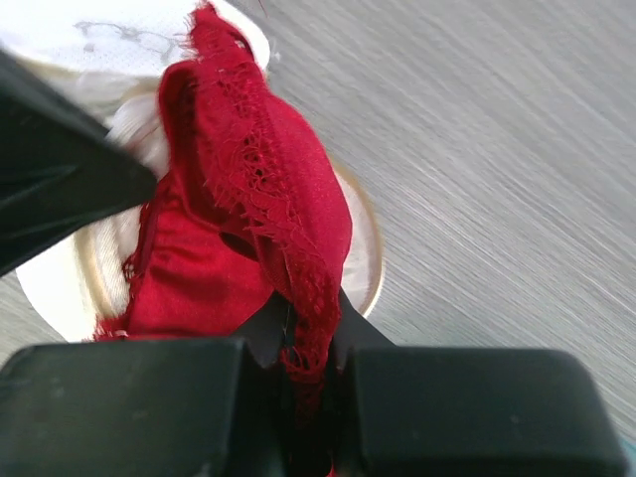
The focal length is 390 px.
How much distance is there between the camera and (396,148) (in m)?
0.307

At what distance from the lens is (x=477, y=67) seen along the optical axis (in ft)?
1.052

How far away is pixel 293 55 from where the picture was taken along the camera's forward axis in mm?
293

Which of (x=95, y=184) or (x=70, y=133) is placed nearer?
(x=70, y=133)

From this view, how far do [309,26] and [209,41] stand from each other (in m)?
0.196

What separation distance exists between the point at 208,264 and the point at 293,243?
8.7 centimetres

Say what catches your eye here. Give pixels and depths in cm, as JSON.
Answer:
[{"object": "bra", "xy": [62, 288], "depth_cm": 16.3}]

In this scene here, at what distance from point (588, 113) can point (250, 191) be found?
361 mm

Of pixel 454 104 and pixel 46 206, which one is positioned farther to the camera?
pixel 454 104

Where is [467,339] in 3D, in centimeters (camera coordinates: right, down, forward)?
(12.1, 8.3, 31.7)

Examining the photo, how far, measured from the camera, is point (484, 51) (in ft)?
1.056

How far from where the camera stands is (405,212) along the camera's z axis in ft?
1.011

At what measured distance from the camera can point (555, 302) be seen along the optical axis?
1.091 ft

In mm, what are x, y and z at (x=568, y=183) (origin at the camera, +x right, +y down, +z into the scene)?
(217, -48, 336)

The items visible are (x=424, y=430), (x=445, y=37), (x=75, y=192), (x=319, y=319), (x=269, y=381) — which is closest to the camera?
(x=424, y=430)

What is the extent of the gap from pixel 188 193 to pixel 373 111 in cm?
19.0

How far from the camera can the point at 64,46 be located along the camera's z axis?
0.246 metres

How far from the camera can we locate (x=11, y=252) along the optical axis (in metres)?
0.106
